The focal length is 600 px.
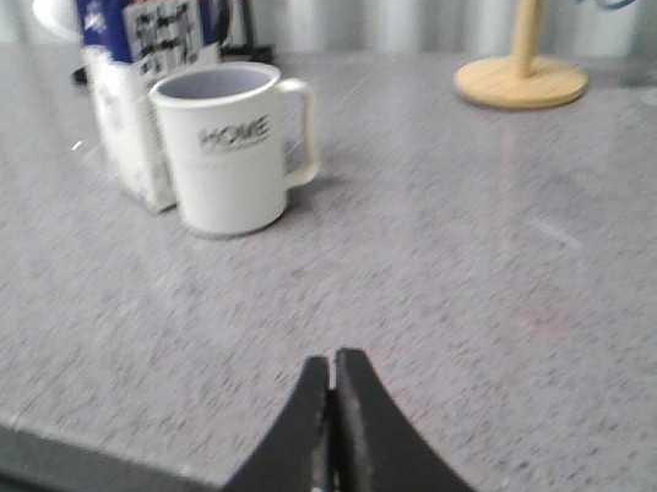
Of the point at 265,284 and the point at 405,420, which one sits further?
the point at 265,284

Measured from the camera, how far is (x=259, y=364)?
312 mm

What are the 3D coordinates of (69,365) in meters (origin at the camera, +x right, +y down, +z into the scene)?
(-0.137, 0.063, 0.322)

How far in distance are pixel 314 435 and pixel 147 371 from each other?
25.0 cm

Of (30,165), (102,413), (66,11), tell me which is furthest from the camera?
(66,11)

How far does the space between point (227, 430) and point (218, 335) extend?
2.62 inches

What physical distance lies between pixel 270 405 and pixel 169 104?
19.2cm

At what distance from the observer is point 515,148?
1.654ft

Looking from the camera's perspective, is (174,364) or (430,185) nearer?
(174,364)

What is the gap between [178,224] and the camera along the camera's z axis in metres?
0.440

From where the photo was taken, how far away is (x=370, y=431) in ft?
0.276

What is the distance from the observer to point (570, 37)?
28.73 inches

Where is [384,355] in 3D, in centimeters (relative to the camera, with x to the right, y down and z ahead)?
(2.9, 5.6, 30.9)

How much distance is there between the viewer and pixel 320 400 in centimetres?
9.3

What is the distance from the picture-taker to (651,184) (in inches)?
17.19

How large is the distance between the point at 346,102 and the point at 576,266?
34.4 cm

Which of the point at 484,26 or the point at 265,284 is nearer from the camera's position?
the point at 265,284

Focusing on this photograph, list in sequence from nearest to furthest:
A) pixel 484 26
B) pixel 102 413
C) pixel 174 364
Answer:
pixel 102 413
pixel 174 364
pixel 484 26

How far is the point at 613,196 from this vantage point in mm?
426

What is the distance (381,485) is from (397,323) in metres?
0.260

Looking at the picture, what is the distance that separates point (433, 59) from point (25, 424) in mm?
606

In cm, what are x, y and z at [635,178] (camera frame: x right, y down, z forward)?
(22.6, -5.0, 44.6)

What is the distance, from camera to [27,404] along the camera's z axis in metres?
0.302
